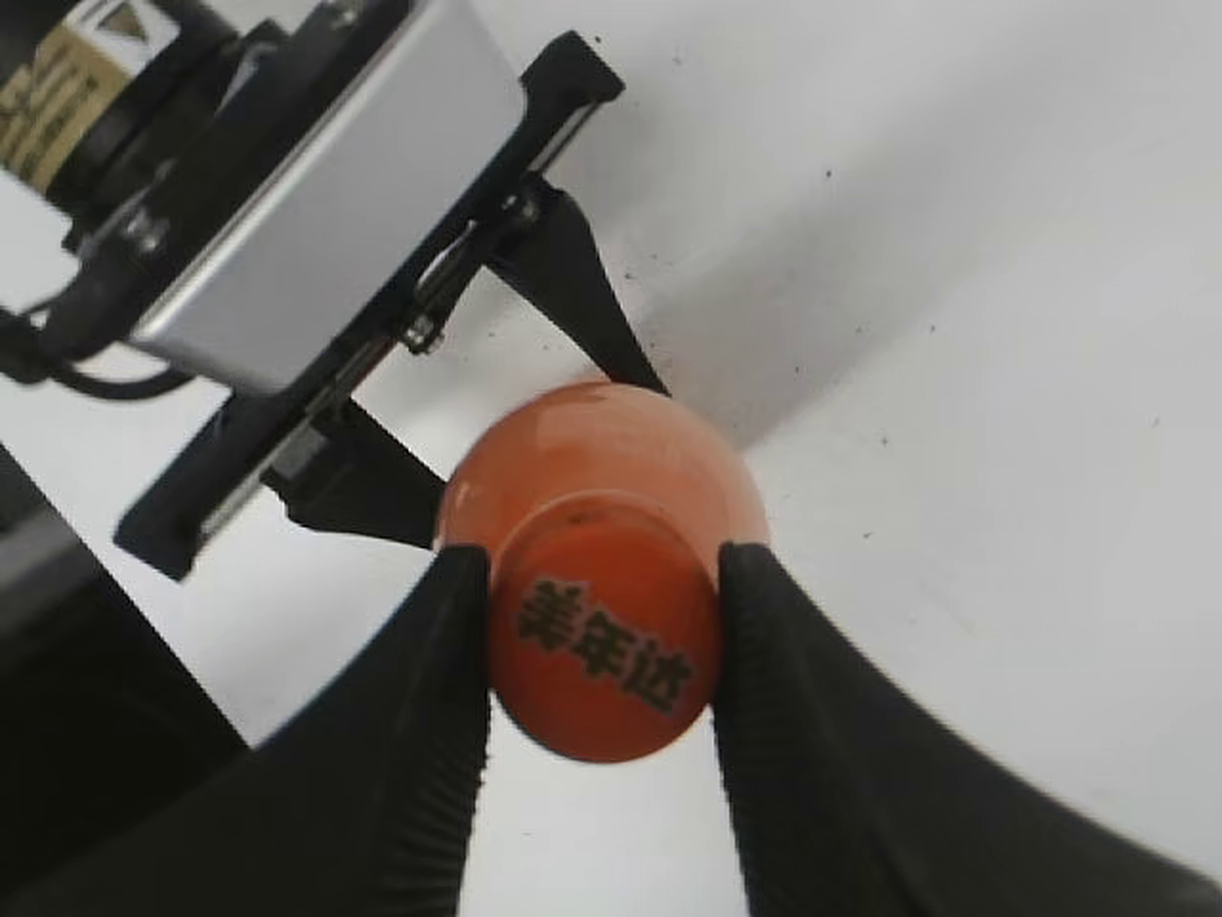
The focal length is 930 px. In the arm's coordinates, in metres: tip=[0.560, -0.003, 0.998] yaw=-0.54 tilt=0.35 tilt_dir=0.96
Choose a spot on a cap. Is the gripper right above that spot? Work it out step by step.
Cap: pixel (602, 648)
Spot straight below the gripper: (605, 620)
Gap right in the picture: about -0.002 m
Gap up in the picture: about -0.001 m
Picture right, in the arm's axes = (cos(yaw), sin(yaw)) = (cos(-0.54), sin(-0.54)) = (0.858, -0.514)
Picture up, in the arm's axes = (-sin(yaw), cos(yaw)) = (0.514, 0.858)
Move = gap right * picture right + gap up * picture up = -0.002 * (0.858, -0.514) + (-0.001) * (0.514, 0.858) = (-0.002, 0.000) m
Goal = tip + move = (0.560, -0.003) + (-0.002, 0.000) = (0.558, -0.003) m
Length of the move = sqrt((-0.002)^2 + 0.000^2) = 0.002 m
Lined up (within 0.02 m)? 0.002 < 0.02, so yes
